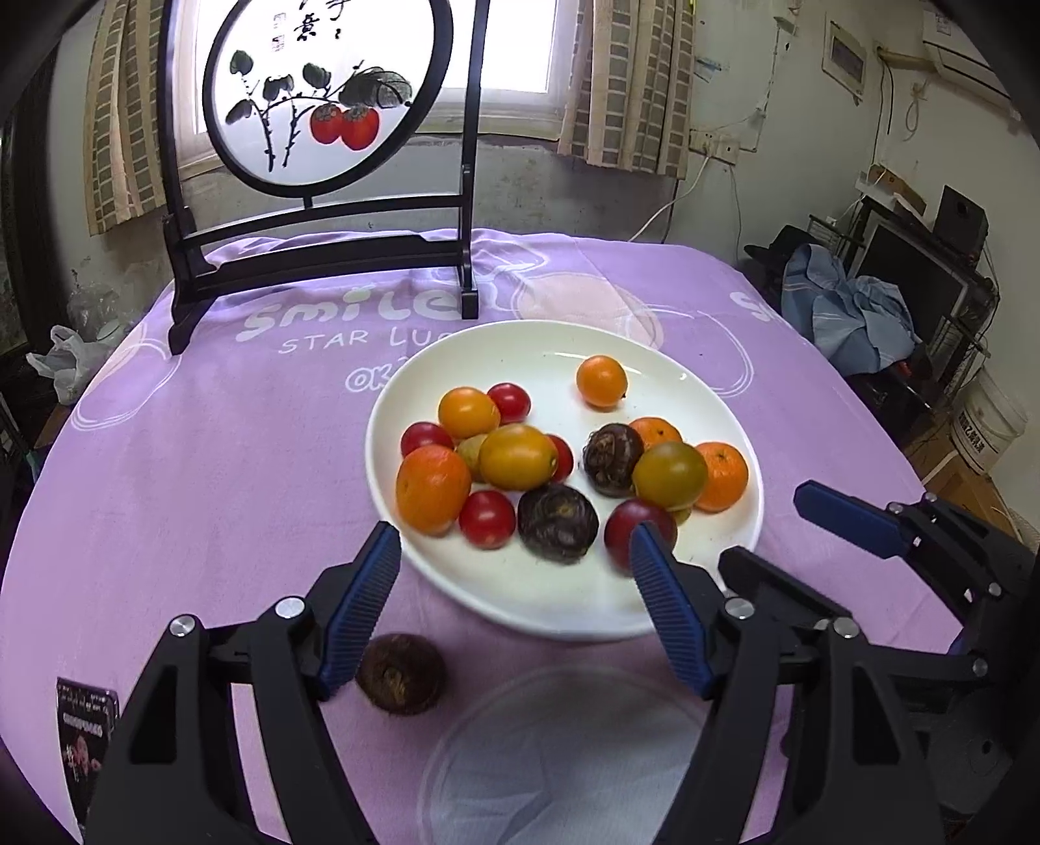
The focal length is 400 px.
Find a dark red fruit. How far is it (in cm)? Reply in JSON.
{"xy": [489, 517], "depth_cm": 19.7}
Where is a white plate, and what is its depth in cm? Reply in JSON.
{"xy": [583, 600], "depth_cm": 19.1}
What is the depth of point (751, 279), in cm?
111.7
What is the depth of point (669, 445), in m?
0.202
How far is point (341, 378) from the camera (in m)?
0.301
